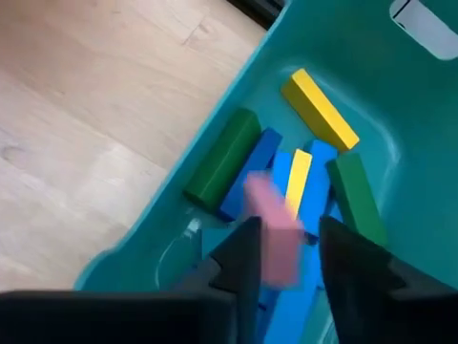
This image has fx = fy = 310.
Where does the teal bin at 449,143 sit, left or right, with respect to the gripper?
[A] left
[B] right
B
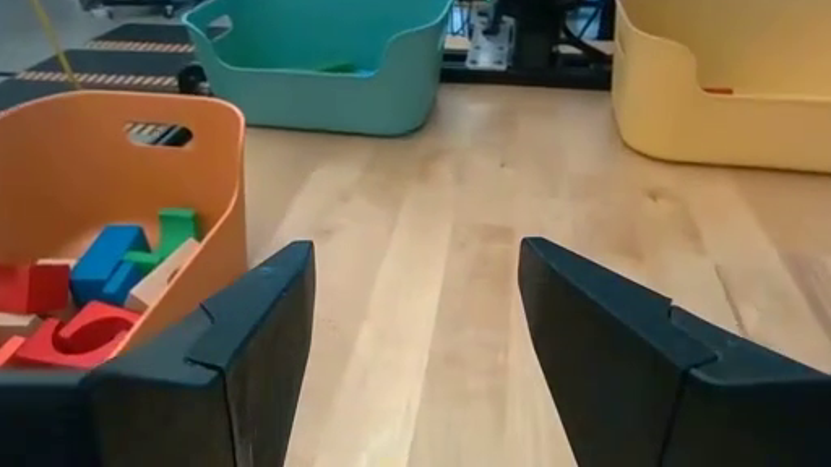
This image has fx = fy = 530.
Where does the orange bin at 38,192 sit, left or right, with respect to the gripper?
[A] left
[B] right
A
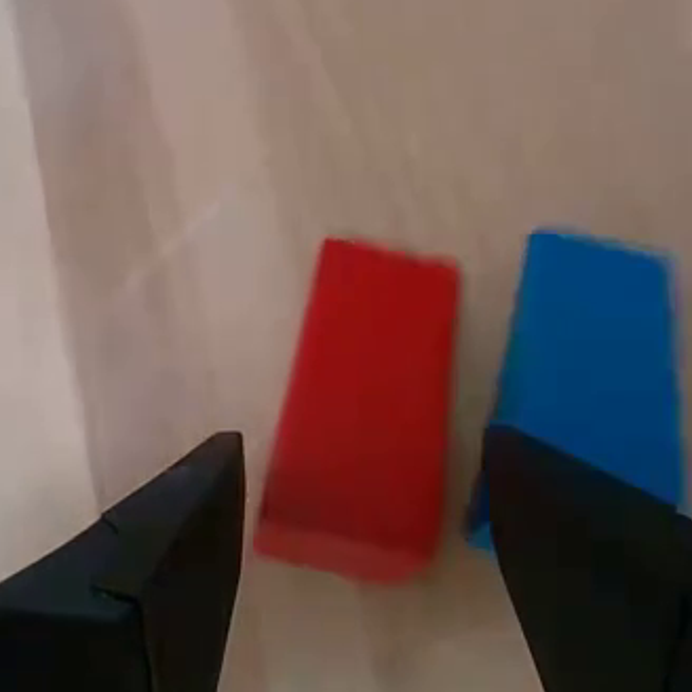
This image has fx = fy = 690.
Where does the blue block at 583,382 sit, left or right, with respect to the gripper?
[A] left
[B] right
B
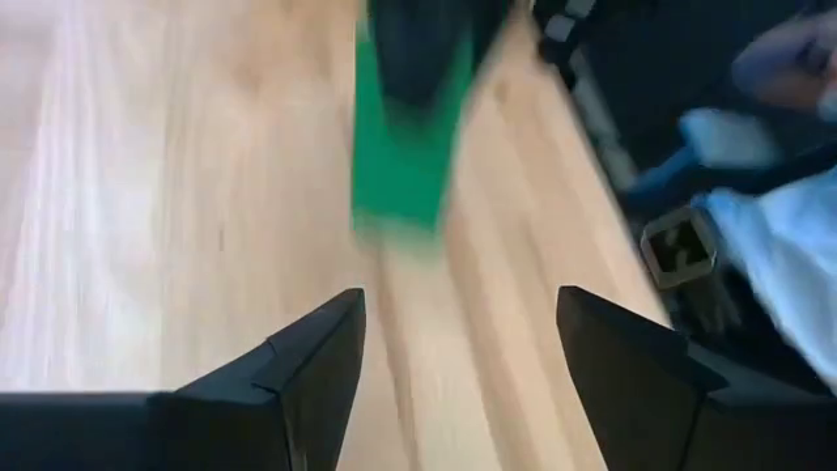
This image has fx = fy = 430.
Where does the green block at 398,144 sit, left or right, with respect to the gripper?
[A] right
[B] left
B
